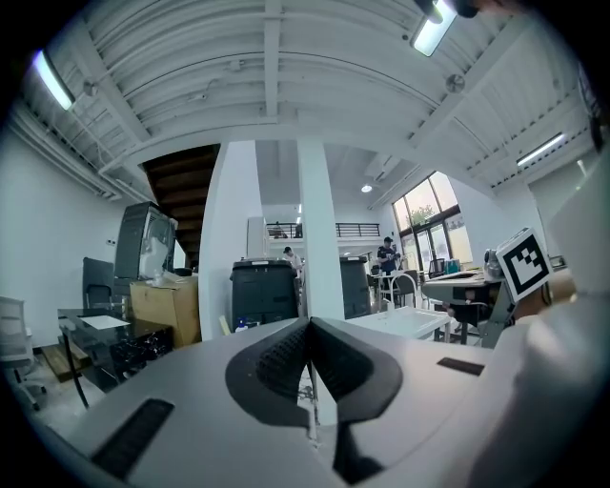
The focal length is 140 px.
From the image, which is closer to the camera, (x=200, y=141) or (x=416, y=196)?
(x=200, y=141)

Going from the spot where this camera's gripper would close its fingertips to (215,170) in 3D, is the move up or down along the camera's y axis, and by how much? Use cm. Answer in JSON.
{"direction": "up", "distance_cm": 81.9}

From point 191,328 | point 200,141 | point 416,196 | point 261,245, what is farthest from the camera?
point 416,196

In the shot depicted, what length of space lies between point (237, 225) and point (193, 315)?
1226mm

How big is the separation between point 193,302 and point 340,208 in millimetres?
6309

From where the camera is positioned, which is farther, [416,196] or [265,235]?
[416,196]

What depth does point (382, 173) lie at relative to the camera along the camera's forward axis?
5.187 m

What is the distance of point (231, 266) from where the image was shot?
1.485 m

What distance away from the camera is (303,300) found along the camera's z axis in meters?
1.483

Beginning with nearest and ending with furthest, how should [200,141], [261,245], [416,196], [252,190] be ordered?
1. [200,141]
2. [261,245]
3. [252,190]
4. [416,196]

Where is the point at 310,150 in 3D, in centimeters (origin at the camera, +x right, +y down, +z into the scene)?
(3.0, -83.7, 112.9)

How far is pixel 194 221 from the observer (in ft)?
7.159

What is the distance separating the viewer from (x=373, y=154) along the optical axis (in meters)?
4.412

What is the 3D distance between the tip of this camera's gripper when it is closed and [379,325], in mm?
1099

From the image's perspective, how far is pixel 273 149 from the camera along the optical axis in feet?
13.677

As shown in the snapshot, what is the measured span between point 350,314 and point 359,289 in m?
0.249

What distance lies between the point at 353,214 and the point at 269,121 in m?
5.728

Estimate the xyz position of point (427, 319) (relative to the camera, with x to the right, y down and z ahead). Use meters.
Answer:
(0.906, 0.562, 0.819)

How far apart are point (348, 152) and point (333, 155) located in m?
0.554

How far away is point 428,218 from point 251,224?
20.562 feet

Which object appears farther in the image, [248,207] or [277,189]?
[277,189]

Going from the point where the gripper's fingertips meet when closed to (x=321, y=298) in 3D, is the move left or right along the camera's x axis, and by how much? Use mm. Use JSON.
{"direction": "right", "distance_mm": 86}

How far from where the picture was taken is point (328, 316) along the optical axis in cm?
84.6

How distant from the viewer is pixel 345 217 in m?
6.269

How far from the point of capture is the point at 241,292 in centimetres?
109.5

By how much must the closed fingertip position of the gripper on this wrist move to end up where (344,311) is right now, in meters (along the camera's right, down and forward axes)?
(0.331, 0.542, 1.095)

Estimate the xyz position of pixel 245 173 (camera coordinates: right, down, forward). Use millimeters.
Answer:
(-1007, -1172, 2118)
